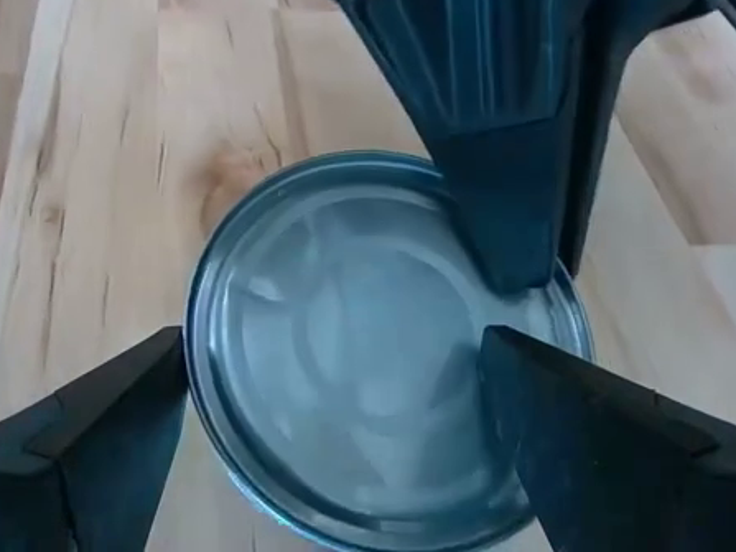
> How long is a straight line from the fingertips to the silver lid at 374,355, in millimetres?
Looks like 7 mm.
